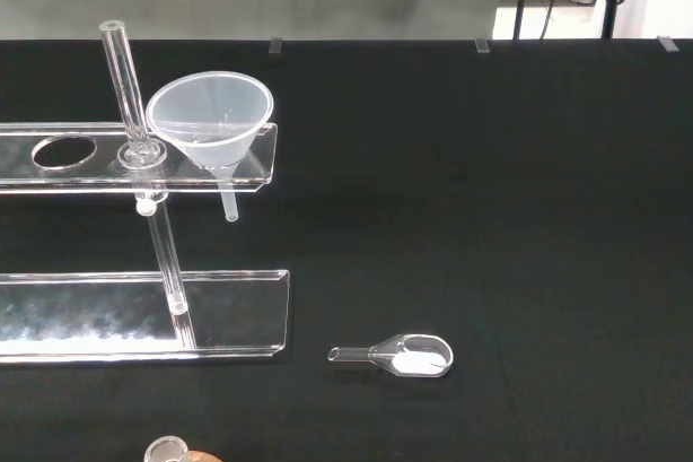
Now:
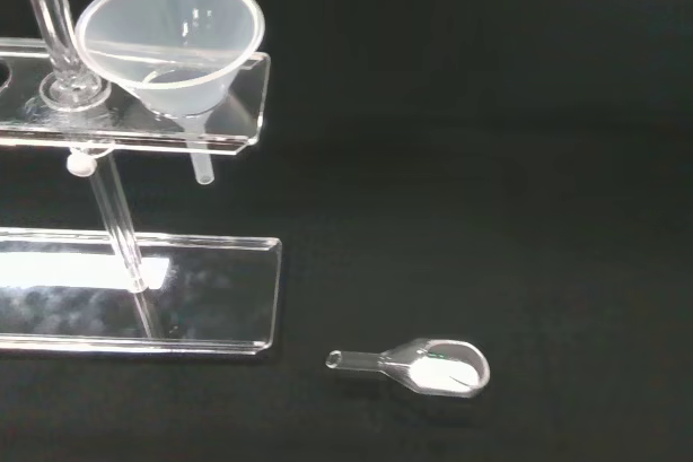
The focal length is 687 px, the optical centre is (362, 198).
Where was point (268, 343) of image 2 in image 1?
[282, 346]
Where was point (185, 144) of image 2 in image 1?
[218, 186]
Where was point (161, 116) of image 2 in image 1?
[203, 169]
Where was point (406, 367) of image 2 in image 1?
[390, 357]
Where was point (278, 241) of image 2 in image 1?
[287, 272]
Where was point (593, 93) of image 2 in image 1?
[538, 149]
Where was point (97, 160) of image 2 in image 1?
[157, 205]
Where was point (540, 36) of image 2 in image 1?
[495, 107]
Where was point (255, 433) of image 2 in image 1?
[275, 411]
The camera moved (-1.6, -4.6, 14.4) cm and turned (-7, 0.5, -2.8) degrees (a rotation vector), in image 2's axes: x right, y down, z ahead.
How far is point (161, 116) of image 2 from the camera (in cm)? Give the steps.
Match in image 1: (203, 169)
Lens distortion: small
Corrected for the turn = (203, 169) rotated by (7, -0.5, 2.8) degrees = (198, 76)
Parallax in y = 76 − 116 = -40 px
Pixels from centre = 76 − 198 = -122 px
Depth = (focal length × move down − pixels from centre × move ahead) / parallax = (687 × (-4.6) − (-122) × 14.4) / (-40) = (-3160.2 − (-1756.8)) / (-40) = -1403.4 / (-40) = 35.1 cm
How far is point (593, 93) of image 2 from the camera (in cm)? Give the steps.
Match in image 1: (538, 149)
Lens distortion: small
Corrected for the turn = (538, 149) rotated by (7, -0.5, 2.8) degrees = (539, 72)
Parallax in x = 539 − 593 = -54 px
Pixels from centre = 539 − 362 = 177 px
Depth = (focal length × move right − pixels from centre × move ahead) / parallax = (687 × (-1.6) − 177 × 14.4) / (-54) = (-1099.2 − 2548.8) / (-54) = -3648 / (-54) = 67.6 cm
